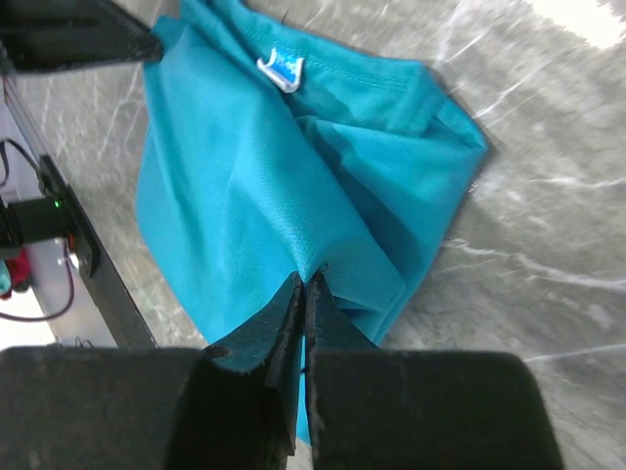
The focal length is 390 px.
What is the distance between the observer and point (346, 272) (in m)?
0.151

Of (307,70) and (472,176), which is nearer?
(472,176)

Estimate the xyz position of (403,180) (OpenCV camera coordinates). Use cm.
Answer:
(3.5, -2.2, 16.2)

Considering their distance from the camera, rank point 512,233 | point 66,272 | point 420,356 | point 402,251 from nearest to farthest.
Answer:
point 420,356 < point 512,233 < point 402,251 < point 66,272

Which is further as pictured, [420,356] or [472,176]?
[472,176]

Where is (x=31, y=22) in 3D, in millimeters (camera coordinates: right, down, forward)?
(-159, -116, 210)

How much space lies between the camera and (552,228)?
14.0cm

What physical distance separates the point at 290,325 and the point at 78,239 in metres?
0.549

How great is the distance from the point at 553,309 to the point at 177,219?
221mm

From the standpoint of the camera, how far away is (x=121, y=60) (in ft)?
0.767

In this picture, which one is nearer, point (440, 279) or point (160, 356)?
point (160, 356)

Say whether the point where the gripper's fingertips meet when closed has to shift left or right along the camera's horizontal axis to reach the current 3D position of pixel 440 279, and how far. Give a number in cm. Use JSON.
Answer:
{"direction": "right", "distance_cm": 6.0}

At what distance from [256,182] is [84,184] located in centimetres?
43.0

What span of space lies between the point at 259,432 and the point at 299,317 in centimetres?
4.6

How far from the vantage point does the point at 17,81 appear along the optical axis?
60.0cm

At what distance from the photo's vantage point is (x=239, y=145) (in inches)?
7.53

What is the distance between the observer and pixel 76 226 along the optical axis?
52.5 centimetres

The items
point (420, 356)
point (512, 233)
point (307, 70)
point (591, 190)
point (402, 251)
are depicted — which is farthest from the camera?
point (307, 70)

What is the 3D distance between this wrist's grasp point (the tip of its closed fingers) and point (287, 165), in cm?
5.2

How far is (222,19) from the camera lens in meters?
0.224

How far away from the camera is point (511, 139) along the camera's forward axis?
0.142 meters

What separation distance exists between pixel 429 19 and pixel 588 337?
0.445 ft

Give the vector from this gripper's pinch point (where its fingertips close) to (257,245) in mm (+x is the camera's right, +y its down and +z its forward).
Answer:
(-26, -12, 45)

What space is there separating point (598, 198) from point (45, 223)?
0.607m

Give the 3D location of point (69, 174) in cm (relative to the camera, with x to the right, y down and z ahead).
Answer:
(-34.7, -8.0, 52.7)

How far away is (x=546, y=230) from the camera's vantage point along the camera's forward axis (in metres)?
0.141

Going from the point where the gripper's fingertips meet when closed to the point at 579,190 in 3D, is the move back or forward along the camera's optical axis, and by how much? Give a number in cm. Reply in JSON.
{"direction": "back", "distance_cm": 1.8}
